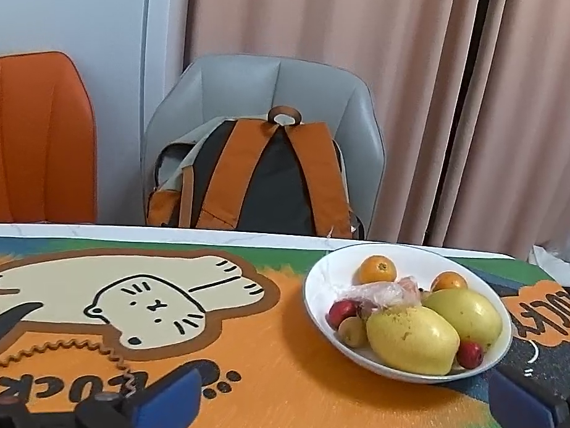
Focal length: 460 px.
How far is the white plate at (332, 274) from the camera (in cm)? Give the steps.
Actual size: about 20.1 cm
Edges: (303, 289), (511, 338)
Apparent size = sqrt((511 - 303)^2 + (338 - 289)^2) = 214 px
Depth = focal length * actual size / apparent size = 460 * 20.1 / 214 = 43.2 cm
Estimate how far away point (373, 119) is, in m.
0.871
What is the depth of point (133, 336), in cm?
38.1
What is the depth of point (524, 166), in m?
1.779
